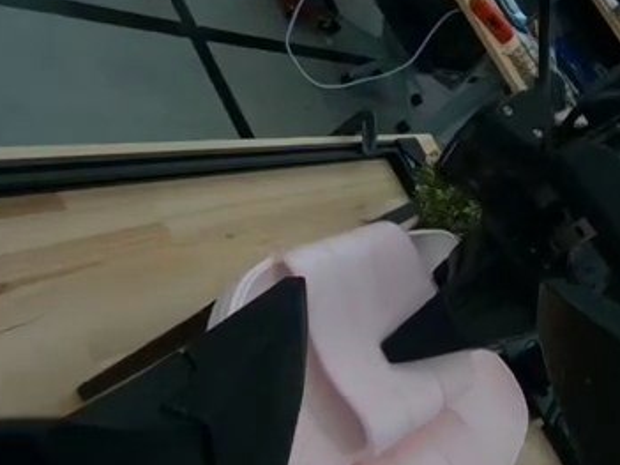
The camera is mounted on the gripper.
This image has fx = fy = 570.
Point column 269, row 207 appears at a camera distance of 0.6 meters.
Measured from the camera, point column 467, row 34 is 2.3 meters away.
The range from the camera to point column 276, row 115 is 2.2 meters.
